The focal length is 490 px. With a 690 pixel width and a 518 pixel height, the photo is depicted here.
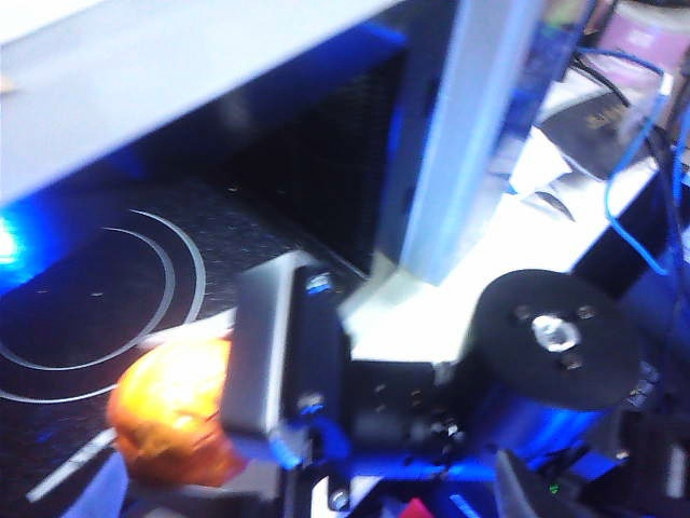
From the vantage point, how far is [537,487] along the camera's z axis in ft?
0.286

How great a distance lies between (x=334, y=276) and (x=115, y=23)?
242 mm

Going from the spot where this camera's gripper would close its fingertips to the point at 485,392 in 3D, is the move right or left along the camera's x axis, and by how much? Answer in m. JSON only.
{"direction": "right", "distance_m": 0.059}

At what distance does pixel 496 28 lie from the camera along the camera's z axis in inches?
8.92

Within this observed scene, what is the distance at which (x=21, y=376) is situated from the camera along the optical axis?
1.002ft

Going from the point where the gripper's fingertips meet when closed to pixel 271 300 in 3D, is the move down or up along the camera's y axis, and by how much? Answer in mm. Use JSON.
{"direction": "up", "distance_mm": 24}

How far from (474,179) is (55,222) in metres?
0.229

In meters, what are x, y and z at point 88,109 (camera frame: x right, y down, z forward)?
(-0.070, -0.040, 0.131)

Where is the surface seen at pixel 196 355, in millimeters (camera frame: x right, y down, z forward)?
(-74, 45, 230)

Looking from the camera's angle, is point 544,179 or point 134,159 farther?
point 544,179

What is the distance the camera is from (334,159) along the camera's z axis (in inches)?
12.03

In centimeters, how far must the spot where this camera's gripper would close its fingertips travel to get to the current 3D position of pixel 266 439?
5.8

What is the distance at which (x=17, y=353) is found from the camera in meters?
0.314

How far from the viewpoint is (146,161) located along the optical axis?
0.430 ft

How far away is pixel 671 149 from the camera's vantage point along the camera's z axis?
0.553m

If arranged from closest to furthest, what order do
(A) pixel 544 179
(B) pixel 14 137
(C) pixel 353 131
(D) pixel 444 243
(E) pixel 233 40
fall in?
1. (B) pixel 14 137
2. (E) pixel 233 40
3. (C) pixel 353 131
4. (D) pixel 444 243
5. (A) pixel 544 179

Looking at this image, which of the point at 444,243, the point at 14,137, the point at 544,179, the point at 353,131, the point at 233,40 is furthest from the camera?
the point at 544,179

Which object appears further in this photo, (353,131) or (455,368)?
(353,131)

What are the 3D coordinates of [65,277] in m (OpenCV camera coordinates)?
(-0.206, 0.013, 0.351)

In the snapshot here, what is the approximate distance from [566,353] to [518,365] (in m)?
0.020

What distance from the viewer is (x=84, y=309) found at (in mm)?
338

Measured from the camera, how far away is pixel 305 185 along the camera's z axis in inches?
13.77

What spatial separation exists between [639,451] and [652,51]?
59.1 centimetres

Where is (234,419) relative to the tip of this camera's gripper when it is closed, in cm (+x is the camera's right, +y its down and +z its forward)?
(-2.8, 1.1, 5.8)

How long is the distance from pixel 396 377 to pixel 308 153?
0.161 m

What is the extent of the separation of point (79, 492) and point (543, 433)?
15.3 cm

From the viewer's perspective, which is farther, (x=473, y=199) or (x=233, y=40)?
(x=473, y=199)
